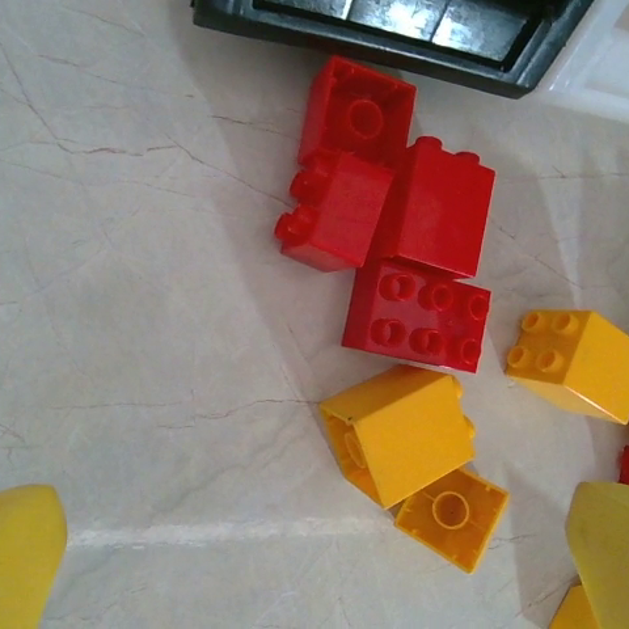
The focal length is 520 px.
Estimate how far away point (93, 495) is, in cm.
16.3
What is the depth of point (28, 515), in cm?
8.2
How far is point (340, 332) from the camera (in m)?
0.192
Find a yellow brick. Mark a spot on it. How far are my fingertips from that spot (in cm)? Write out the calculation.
Where the fingertips would meet: pixel (315, 510), depth ≈ 9.3 cm
Yellow brick: pixel (399, 426), depth ≈ 16.6 cm
Forward = object depth − fingertip depth = 16.6 − 9.3 = 7.3 cm
Right of the fingertips ≈ 2.8 cm
Down from the fingertips ≈ 0.0 cm
Straight-line distance = √(forward² + right² + down²) = √(7.3² + 2.8² + 0.0²) = 7.8 cm
